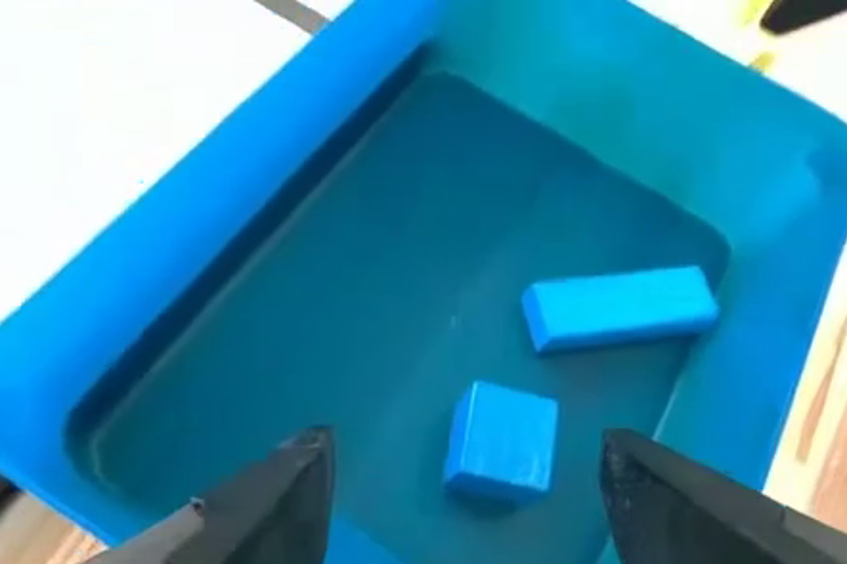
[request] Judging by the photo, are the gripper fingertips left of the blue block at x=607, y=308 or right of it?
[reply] Left.
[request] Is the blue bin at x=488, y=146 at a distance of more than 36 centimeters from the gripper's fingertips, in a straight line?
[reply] No.
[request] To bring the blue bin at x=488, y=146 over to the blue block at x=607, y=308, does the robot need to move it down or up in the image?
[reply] Down.
